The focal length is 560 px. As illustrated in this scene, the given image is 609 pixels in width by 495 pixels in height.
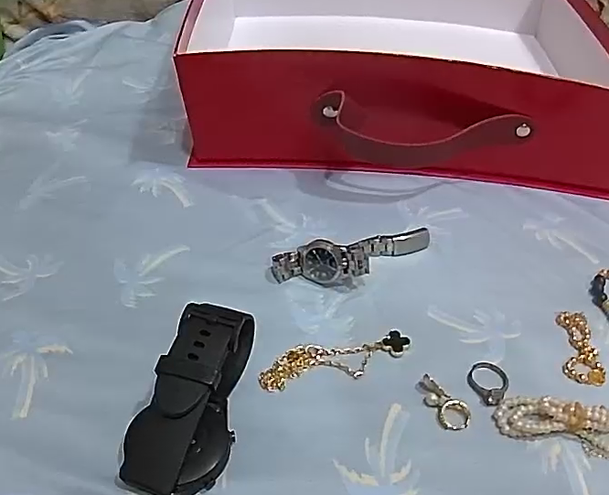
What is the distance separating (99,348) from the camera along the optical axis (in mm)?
269

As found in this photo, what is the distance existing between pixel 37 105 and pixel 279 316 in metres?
0.359

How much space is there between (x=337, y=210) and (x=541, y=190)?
159mm

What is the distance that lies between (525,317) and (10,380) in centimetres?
27.6

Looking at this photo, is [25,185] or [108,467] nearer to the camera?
[108,467]

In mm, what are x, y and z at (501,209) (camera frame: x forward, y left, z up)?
(369, -134, 30)

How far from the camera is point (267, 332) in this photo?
10.99 inches

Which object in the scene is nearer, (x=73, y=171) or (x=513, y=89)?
(x=513, y=89)

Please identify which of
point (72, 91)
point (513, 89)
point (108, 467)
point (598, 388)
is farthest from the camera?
point (72, 91)

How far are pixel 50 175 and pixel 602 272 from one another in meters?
0.391

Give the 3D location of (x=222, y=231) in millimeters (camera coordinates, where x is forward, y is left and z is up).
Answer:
(340, 49, 10)

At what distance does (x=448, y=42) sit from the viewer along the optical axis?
524mm

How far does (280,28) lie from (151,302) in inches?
13.92

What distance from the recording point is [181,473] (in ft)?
0.669

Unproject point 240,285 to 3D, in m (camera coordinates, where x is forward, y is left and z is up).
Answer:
(0.305, 0.035, -0.020)

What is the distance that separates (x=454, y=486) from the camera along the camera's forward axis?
21.6cm

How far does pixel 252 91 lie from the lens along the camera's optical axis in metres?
0.355

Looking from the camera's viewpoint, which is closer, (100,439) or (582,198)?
(100,439)

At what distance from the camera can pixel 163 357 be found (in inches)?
8.85

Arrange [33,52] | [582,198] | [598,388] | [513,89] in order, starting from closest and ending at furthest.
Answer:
[598,388], [513,89], [582,198], [33,52]

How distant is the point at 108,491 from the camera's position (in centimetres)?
20.8

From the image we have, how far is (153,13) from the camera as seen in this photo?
0.633 meters

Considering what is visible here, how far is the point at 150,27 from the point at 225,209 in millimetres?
342
